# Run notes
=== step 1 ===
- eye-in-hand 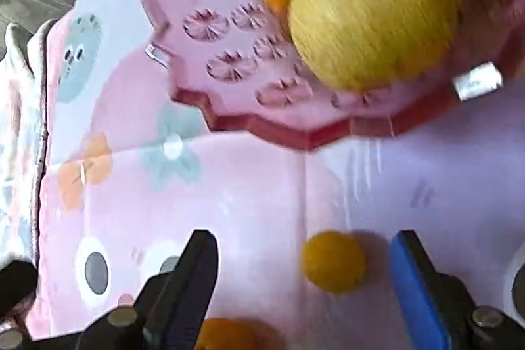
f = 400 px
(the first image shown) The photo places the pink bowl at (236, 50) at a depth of 0.235 m.
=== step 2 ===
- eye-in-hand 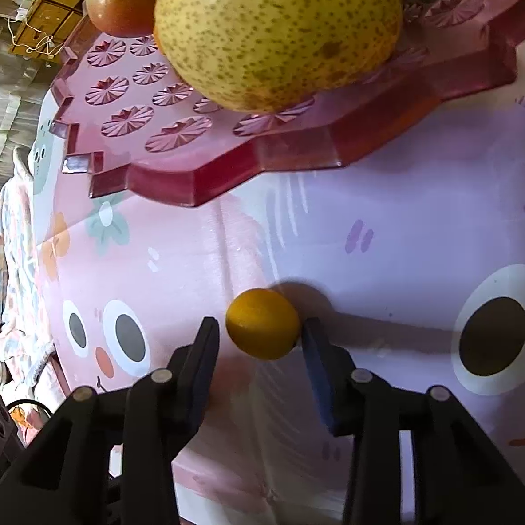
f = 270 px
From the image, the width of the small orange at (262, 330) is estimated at 0.034 m.
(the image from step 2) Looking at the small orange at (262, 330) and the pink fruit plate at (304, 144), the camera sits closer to the pink fruit plate.
